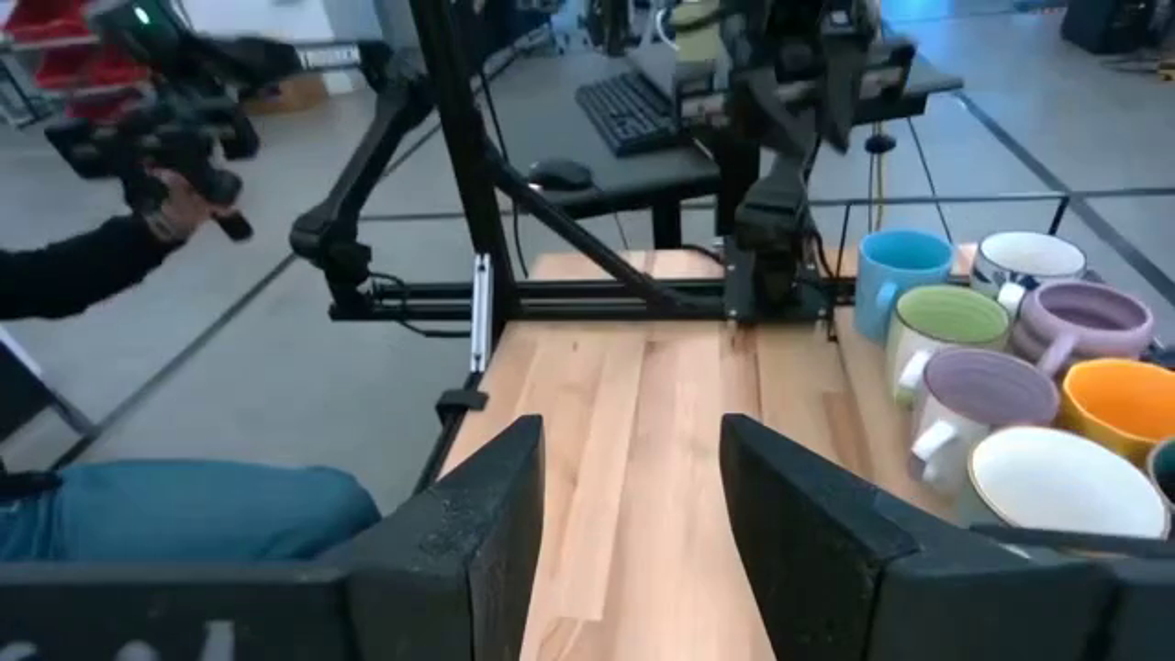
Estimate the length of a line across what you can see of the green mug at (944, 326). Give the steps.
Real size ≈ 10.1 cm
Edges: (887, 362), (989, 299)
Size in the image = √((989 - 887)² + (362 - 299)²) = 120 px
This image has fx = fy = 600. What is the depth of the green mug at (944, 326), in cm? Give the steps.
Distance = focal length · real size / size in the image = 600 · 10.1 / 120 = 50.5 cm
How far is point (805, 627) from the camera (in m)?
0.077
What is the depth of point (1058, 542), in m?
0.307
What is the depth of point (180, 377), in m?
2.281
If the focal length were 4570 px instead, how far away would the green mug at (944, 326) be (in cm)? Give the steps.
Distance = focal length · real size / size in the image = 4570 · 10.1 / 120 = 384.6 cm
